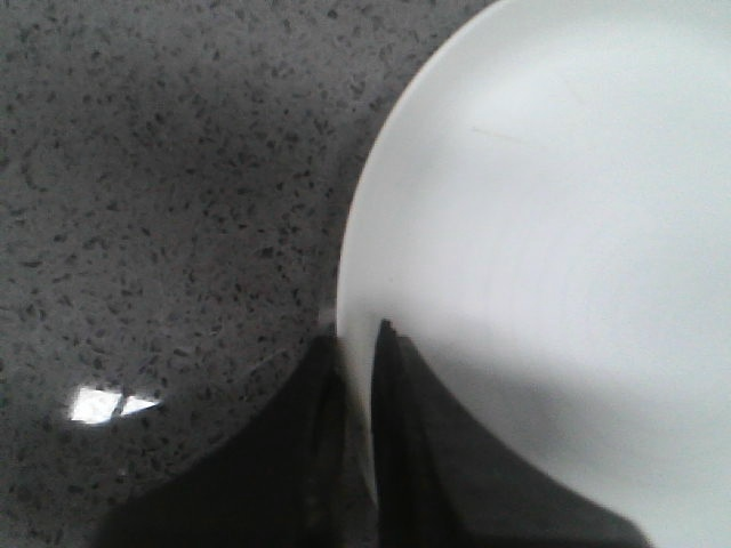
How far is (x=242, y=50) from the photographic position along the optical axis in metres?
0.15

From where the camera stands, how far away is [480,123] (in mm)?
156

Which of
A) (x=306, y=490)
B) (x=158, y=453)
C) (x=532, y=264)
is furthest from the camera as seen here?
(x=532, y=264)

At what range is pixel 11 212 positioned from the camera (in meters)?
0.13

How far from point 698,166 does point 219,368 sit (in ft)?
0.48

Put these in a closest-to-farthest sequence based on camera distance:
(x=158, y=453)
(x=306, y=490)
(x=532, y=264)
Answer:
(x=306, y=490) < (x=158, y=453) < (x=532, y=264)

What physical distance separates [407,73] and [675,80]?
0.08 metres

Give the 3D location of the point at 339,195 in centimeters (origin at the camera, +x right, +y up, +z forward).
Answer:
(-0.7, 1.4, 14.7)

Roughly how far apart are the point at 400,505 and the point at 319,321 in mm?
58

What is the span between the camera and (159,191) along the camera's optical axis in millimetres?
140

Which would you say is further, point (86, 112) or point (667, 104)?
point (667, 104)

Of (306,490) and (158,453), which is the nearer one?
(306,490)

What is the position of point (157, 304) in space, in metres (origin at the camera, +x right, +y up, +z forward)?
(-0.051, -0.013, 0.136)

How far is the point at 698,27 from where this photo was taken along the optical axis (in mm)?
165

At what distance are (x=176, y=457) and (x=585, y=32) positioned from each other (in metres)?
0.15

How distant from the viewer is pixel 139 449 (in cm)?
13.1

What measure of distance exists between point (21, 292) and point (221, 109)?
0.212 feet

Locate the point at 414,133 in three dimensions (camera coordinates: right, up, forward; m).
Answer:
(0.013, 0.031, 0.150)

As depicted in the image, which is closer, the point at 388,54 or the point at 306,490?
the point at 306,490

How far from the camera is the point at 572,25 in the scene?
157 millimetres

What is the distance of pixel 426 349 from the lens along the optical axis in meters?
0.15

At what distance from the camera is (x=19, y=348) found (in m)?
0.13
